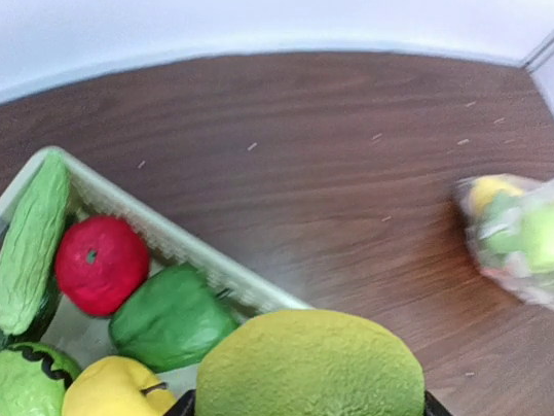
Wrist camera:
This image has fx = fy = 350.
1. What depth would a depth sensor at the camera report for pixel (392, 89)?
16.3 inches
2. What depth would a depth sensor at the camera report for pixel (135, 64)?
14.2 inches
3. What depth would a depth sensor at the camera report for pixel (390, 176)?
14.2 inches
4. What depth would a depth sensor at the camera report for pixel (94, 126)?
12.6 inches
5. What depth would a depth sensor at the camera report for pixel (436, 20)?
17.4 inches
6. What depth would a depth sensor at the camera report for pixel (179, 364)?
8.1 inches
